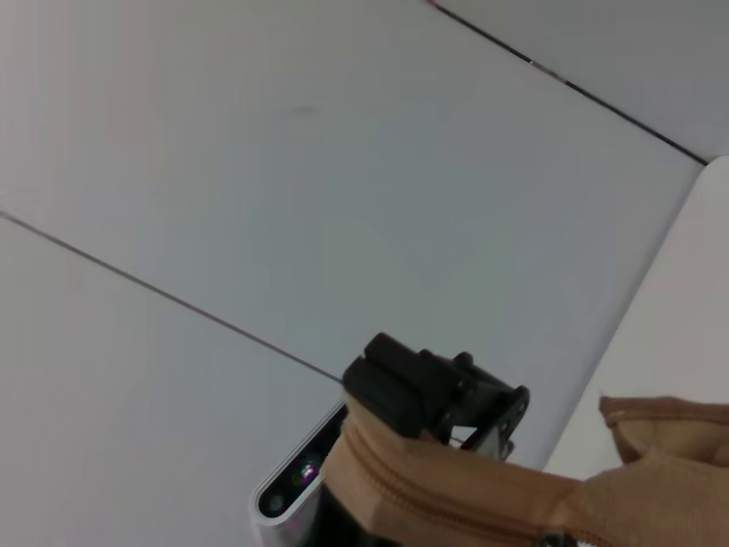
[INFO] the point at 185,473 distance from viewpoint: 75.2 cm
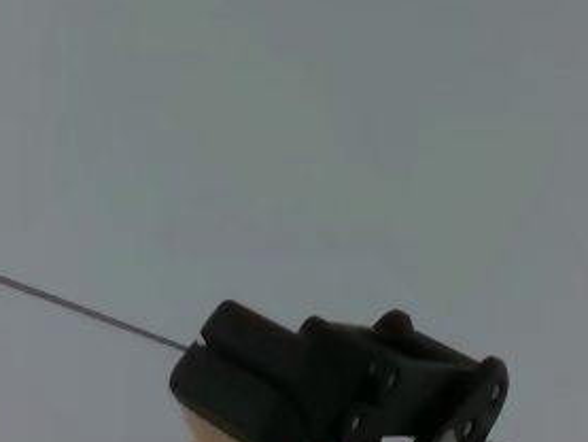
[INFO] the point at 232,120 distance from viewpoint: 78.9 cm
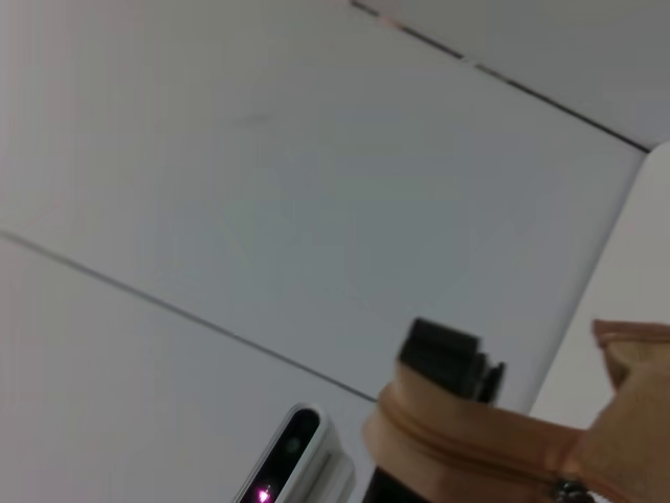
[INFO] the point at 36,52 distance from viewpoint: 71.5 cm
